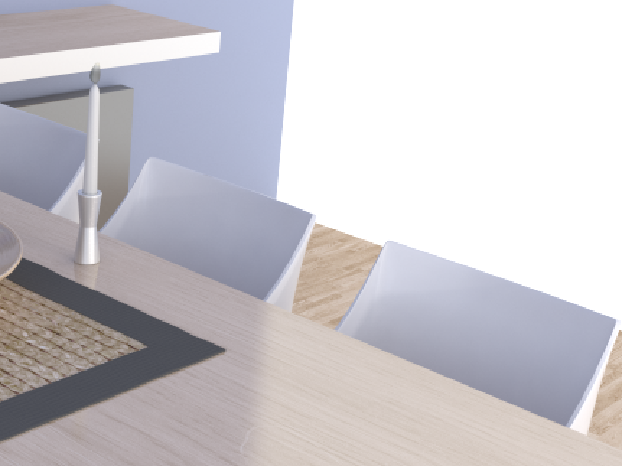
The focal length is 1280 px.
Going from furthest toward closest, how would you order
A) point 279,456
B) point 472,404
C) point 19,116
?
point 19,116, point 472,404, point 279,456

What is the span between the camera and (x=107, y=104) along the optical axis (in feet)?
12.8

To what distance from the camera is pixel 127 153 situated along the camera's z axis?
13.2 ft

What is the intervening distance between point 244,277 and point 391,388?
0.69 metres

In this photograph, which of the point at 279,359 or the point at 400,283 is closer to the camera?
the point at 279,359

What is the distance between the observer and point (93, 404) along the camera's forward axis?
1705 mm

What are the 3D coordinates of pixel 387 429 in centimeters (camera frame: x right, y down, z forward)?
(10, 26, 172)

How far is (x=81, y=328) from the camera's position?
1.92m

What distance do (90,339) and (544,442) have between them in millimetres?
665

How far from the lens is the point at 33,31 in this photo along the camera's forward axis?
3404mm

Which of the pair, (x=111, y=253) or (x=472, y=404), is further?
(x=111, y=253)

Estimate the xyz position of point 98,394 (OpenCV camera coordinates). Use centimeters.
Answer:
(-29, 22, 173)

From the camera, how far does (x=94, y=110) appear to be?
82.5 inches

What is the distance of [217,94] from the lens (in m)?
4.40

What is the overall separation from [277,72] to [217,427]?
3057 millimetres

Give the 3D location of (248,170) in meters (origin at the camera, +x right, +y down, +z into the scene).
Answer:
(-0.23, -0.23, 4.65)

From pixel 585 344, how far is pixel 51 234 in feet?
3.12

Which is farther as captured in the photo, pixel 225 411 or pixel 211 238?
pixel 211 238

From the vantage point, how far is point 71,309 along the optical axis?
1.98 m

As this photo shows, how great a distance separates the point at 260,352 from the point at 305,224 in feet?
1.52

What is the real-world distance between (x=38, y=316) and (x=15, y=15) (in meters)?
1.86

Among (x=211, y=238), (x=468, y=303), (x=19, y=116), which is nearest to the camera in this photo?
(x=468, y=303)

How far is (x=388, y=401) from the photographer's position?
5.90 ft
